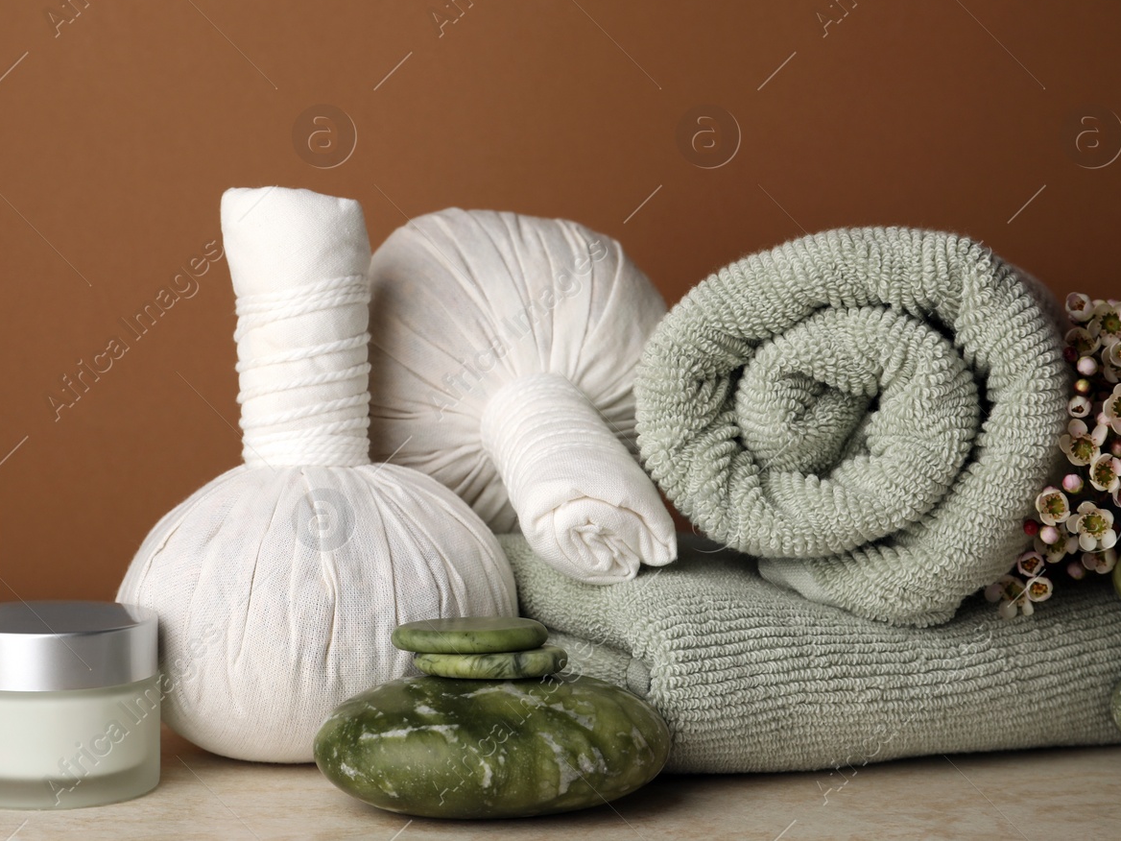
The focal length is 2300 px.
<question>How far apart are the cosmetic jar @ (48,705) and the white herbal compress ball @ (301,510) in real space, point to point?
(a) 3.7 in
(b) 6.6 in
(c) 2.1 in</question>
<answer>a</answer>
<question>is the white herbal compress ball @ (301,510) thinner than 6 in across
(a) Yes
(b) No</question>
<answer>a</answer>
<question>Give an estimate of the overall length of the white herbal compress ball @ (301,510).
(a) 13.5 in
(b) 6.6 in</question>
<answer>b</answer>
<question>Give me the longest visible dimension of the stacked spa stone @ (489,728).
(a) 2.6 in
(b) 3.7 in</question>
<answer>b</answer>
